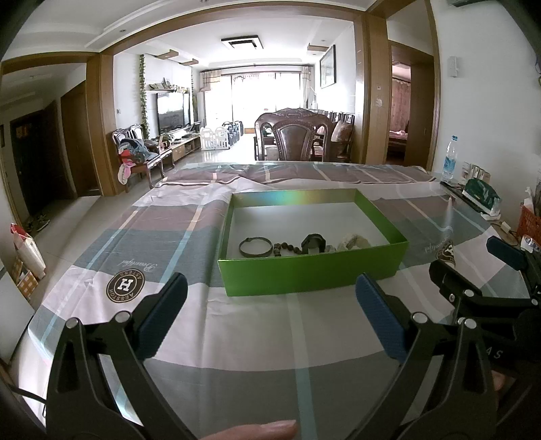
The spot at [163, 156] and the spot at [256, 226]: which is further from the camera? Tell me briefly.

The spot at [163, 156], I'd say.

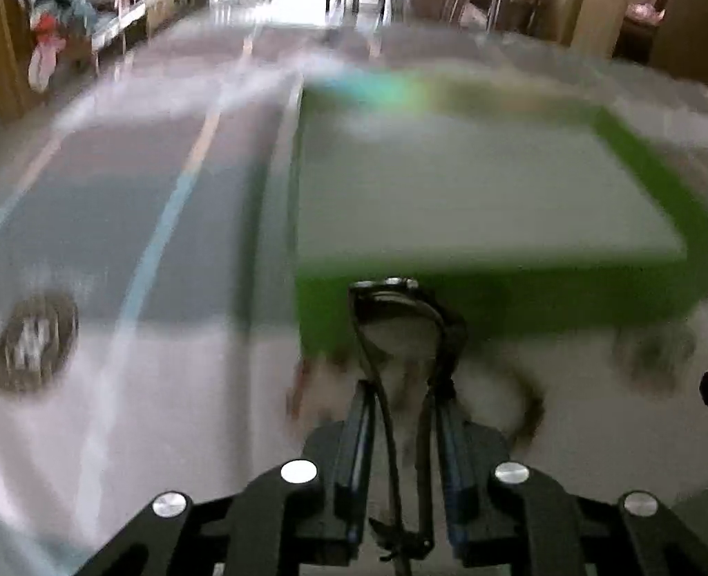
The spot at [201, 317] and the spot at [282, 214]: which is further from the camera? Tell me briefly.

The spot at [282, 214], I'd say.

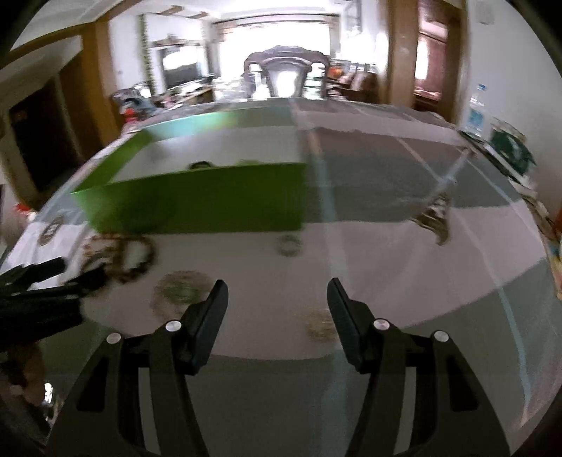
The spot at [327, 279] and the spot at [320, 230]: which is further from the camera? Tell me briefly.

The spot at [320, 230], I'd say.

